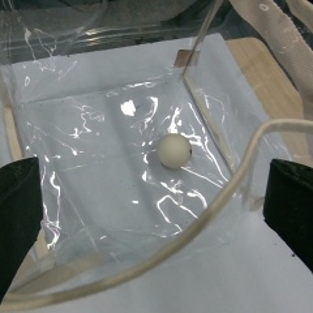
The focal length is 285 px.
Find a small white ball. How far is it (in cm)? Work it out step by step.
Pixel: (174, 151)
Endpoints: (174, 133), (174, 168)
Apparent size = 168 - 133 = 35 px
Actual size ≈ 4.3 cm
Depth = focal length * actual size / apparent size = 285 * 4.3 / 35 = 35.0 cm
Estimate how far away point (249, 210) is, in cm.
33.2
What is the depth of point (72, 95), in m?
0.36
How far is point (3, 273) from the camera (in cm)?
7.1
